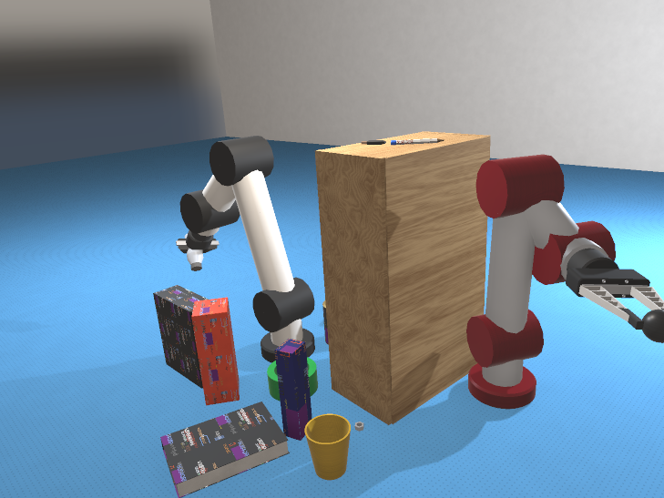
### Depth reading at the book at pixel <222, 448>?
1) 91.8cm
2) 63.2cm
3) 133.4cm
4) 43.5cm
1

### Depth reading at the cup at pixel <330, 453>?
1) 84.2cm
2) 171.0cm
1

### Depth reading at the surface at <240, 442>?
1) 144.6cm
2) 92.9cm
2

### Depth reading at the box at pixel <216, 350>?
1) 105.5cm
2) 193.5cm
3) 31.3cm
4) 57.5cm
1

### Depth reading at the surface at <144, 227>?
1) 245.9cm
2) 840.7cm
3) 370.5cm
4) 558.1cm
1

